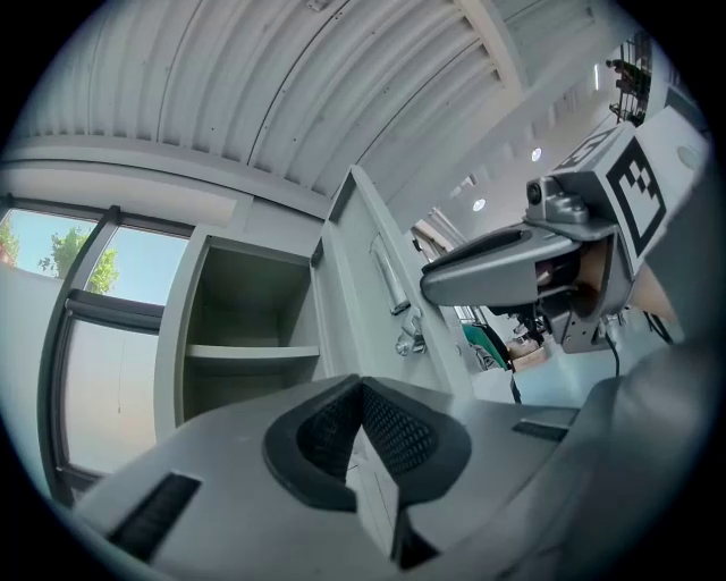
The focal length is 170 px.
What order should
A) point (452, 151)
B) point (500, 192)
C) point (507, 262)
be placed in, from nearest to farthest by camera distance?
point (507, 262) < point (452, 151) < point (500, 192)

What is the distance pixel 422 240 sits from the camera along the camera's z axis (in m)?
4.653

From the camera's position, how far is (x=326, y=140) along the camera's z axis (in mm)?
945

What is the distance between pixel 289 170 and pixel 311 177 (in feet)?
0.560

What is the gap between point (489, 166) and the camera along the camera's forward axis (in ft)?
11.818

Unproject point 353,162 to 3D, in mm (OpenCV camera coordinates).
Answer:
(-63, -943, 1136)

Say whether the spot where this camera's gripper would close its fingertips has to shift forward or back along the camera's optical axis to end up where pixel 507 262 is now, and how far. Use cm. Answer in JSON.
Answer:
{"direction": "back", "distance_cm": 3.0}

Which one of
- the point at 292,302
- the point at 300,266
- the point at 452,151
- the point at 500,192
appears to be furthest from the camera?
the point at 500,192

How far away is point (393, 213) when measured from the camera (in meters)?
1.492

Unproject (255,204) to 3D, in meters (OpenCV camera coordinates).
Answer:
(-0.702, -0.543, 0.967)

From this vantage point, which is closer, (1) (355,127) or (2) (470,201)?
(1) (355,127)

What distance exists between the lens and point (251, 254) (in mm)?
335

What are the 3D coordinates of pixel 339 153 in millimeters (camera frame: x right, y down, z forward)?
(-158, -961, 1050)

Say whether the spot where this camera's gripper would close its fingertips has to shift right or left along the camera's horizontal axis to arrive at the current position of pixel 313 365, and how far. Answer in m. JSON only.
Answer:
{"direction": "left", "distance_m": 0.111}

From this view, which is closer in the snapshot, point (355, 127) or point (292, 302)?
point (292, 302)

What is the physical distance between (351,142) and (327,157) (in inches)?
7.87

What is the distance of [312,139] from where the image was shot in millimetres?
916

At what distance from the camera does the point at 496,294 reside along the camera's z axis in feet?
0.292

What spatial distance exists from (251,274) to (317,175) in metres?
1.129

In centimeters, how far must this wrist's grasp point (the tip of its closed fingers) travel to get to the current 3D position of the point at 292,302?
46.5

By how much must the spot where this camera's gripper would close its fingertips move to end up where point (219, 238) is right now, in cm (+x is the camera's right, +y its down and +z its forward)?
(-29.5, -15.0, 17.1)

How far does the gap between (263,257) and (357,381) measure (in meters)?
0.359

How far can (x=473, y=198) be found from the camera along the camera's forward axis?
4575 millimetres

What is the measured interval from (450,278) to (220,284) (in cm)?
50.9

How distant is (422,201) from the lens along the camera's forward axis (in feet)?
4.246

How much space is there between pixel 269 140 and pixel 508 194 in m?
7.023
